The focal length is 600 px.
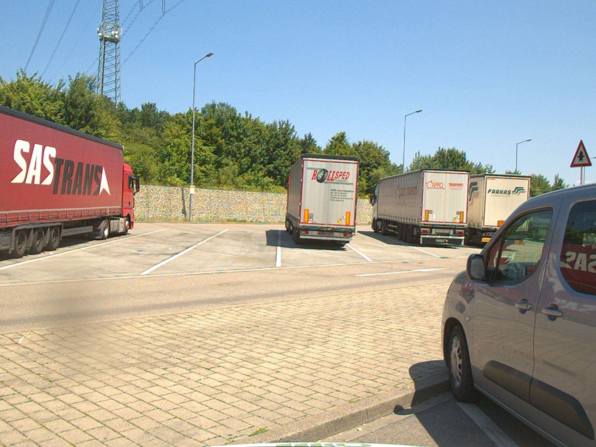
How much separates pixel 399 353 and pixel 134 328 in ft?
10.4

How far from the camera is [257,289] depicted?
41.3ft

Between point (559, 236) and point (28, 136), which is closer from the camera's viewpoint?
point (559, 236)

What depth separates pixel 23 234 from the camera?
1765 cm

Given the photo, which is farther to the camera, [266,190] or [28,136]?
[266,190]

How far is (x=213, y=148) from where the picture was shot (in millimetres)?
55396

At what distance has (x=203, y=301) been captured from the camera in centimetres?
1041

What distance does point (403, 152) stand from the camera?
227 feet

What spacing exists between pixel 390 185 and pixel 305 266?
74.4 ft

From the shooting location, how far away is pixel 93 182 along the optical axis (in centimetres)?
2369

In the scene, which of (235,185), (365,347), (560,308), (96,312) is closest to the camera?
(560,308)

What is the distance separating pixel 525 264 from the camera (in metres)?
4.56

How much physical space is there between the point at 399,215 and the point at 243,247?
14987 mm

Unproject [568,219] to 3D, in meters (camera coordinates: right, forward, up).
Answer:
(1.62, 3.63, 0.02)

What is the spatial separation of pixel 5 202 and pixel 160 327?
11.0 metres

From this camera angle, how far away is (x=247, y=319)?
819cm

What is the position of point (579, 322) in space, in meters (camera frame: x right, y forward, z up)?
(1.57, 3.38, -0.53)

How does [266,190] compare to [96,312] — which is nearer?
[96,312]

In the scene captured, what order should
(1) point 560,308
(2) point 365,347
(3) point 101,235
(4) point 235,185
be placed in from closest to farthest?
(1) point 560,308
(2) point 365,347
(3) point 101,235
(4) point 235,185

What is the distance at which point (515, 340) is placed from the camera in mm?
4205

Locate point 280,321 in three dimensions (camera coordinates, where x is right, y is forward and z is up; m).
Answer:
(-0.23, 8.05, -1.25)

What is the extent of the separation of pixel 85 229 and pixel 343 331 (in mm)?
17934

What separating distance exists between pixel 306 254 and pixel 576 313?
2004 centimetres
